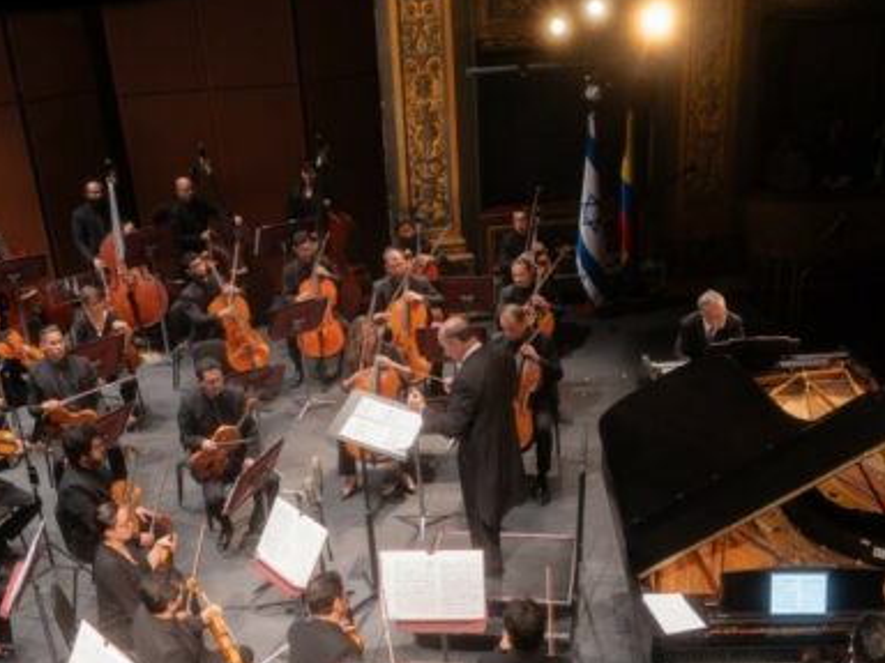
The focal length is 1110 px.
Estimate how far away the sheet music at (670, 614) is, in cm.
527.9
